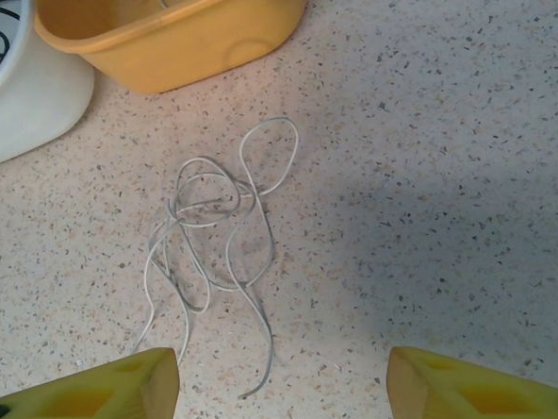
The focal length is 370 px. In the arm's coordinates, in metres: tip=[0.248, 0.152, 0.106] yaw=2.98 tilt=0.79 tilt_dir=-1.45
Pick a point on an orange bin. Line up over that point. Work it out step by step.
Orange bin: at (153, 47)
Where the gripper would land: (335, 355)
Error right in the picture: about -0.081 m
Error up in the picture: about 0.158 m
Picture right, in the arm's axes = (cos(yaw), sin(yaw)) = (cos(2.98), sin(2.98)) = (-0.987, 0.161)
Picture up, in the arm's axes = (-sin(yaw), cos(yaw)) = (-0.161, -0.987)
Move = error right * picture right + error up * picture up = -0.081 * (-0.987, 0.161) + 0.158 * (-0.161, -0.987) = (0.055, -0.169) m
New position = tip + move = (0.248, 0.152) + (0.055, -0.169) = (0.303, -0.017) m
Distance to move = sqrt(0.055^2 + (-0.169)^2) = 0.178 m
Lined up before moving (within 0.02 m)? 0.178 >= 0.02, so no
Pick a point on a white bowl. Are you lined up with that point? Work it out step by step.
White bowl: at (35, 96)
Where the gripper would land: (335, 355)
Error right in the picture: about -0.166 m
Error up in the picture: about 0.148 m
Picture right, in the arm's axes = (cos(yaw), sin(yaw)) = (cos(2.98), sin(2.98)) = (-0.987, 0.161)
Picture up, in the arm's axes = (-sin(yaw), cos(yaw)) = (-0.161, -0.987)
Move = error right * picture right + error up * picture up = -0.166 * (-0.987, 0.161) + 0.148 * (-0.161, -0.987) = (0.140, -0.173) m
New position = tip + move = (0.248, 0.152) + (0.140, -0.173) = (0.388, -0.021) m
Distance to move = sqrt(0.140^2 + (-0.173)^2) = 0.223 m
Lined up (within 0.02 m)? 0.223 >= 0.02, so no
